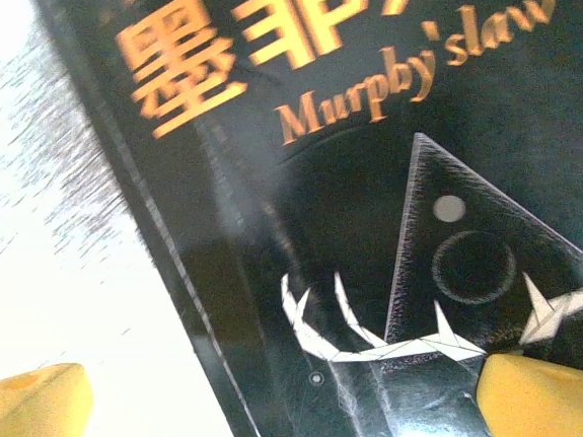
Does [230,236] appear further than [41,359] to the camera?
No

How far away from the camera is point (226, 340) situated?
0.113 meters

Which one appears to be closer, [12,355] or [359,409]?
[359,409]

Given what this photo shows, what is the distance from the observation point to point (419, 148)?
95 mm

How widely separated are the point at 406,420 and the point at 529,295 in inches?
1.81

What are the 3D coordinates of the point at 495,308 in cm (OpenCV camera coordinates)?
(5.0, 2.2, 9.6)

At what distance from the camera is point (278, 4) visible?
0.096m

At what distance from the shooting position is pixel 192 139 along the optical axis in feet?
0.354

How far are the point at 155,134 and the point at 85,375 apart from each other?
6.5 cm

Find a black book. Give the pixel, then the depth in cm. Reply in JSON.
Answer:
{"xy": [361, 238], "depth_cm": 10.1}

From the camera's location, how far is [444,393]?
10.2cm

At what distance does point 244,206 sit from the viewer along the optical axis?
0.106 metres

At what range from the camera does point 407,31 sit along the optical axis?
3.61 inches

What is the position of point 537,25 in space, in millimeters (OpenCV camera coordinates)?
(53, -42, 87)

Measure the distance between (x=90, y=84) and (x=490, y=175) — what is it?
4.35 inches

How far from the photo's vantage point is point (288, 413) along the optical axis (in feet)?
0.371
